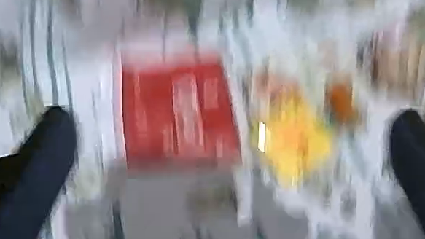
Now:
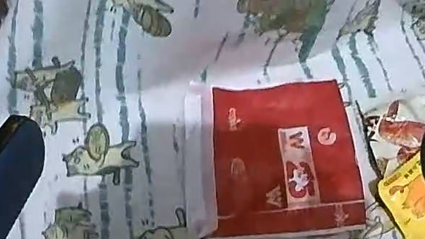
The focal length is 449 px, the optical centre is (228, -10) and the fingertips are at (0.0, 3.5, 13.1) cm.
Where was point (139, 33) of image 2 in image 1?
[61, 22]
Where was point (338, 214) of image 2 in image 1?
[219, 153]
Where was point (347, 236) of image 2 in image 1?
[228, 170]
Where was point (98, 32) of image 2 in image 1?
[31, 22]
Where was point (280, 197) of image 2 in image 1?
[173, 141]
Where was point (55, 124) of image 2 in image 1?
[2, 94]
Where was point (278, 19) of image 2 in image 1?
[162, 5]
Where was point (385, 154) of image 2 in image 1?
[258, 106]
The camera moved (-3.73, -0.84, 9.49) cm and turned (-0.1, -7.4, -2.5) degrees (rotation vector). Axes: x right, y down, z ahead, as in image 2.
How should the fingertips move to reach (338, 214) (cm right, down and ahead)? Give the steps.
Same point in image 1: (219, 153)
Lens distortion: too large to triangulate
Depth by eye: about 24.7 cm
Right of the camera: about 6.8 cm
Down from the camera: about 13.9 cm
Offset = (right, down, depth) - fingertips = (6.8, 13.9, 24.7) - (0.0, 3.5, 13.1) = (6.8, 10.4, 11.6) cm
Between the fingers? no
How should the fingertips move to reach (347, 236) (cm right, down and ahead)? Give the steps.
Same point in image 1: (228, 170)
Lens distortion: too large to triangulate
Depth by eye: about 25.0 cm
Right of the camera: about 7.7 cm
Down from the camera: about 15.8 cm
Offset = (right, down, depth) - fingertips = (7.7, 15.8, 25.0) - (0.0, 3.5, 13.1) = (7.7, 12.3, 11.9) cm
Between the fingers? no
